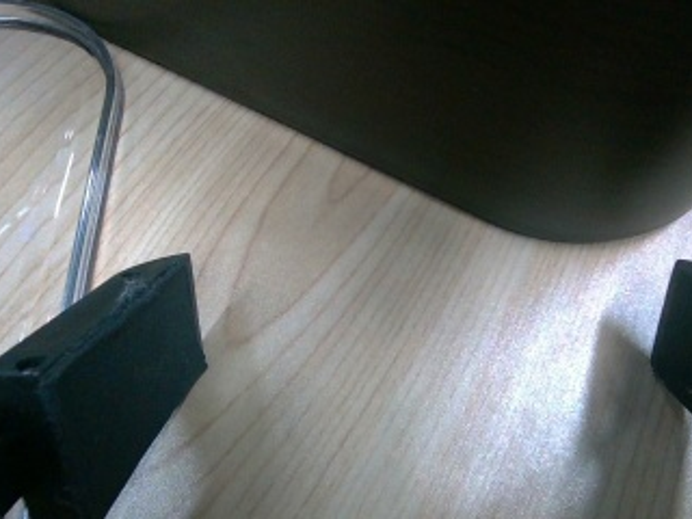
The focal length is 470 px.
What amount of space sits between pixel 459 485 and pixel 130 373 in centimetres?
5.9

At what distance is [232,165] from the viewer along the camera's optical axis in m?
0.117

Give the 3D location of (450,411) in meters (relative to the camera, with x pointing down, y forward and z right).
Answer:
(0.029, 0.089, 0.020)

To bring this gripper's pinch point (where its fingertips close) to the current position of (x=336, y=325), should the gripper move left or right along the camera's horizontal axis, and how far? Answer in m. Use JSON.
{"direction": "left", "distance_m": 0.020}

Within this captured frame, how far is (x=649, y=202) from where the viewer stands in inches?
3.35

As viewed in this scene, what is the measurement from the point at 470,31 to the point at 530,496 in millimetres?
79

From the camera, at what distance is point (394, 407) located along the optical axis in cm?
9.0

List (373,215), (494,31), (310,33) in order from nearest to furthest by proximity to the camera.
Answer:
1. (494,31)
2. (310,33)
3. (373,215)

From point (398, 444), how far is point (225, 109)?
0.302 feet

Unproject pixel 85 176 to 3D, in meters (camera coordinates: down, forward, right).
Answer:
(-0.020, 0.118, -0.063)

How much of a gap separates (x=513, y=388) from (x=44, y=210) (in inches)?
4.41

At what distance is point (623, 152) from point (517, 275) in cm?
3.5

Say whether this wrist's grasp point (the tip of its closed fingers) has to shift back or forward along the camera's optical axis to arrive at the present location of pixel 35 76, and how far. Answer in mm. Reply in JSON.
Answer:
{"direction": "forward", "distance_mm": 21}

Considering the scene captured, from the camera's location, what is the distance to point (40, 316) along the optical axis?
0.339ft

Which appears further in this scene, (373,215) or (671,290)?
(373,215)

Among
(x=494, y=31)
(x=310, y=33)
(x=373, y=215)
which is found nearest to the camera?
(x=494, y=31)

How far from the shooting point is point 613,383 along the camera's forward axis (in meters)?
0.089

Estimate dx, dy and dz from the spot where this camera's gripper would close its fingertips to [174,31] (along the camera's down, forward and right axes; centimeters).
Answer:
(-6.1, 0.1, -5.9)

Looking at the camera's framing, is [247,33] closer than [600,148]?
No

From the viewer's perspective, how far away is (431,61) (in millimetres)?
76

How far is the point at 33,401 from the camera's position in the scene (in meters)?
0.056

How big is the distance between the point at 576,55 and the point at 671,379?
2.41 inches

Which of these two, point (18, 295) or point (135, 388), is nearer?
point (135, 388)

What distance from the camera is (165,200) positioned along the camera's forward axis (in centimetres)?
11.4

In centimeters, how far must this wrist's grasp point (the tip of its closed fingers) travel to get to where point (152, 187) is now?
6.9

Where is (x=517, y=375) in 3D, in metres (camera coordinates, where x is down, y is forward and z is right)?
(0.023, 0.091, 0.034)

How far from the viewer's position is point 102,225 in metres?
0.112
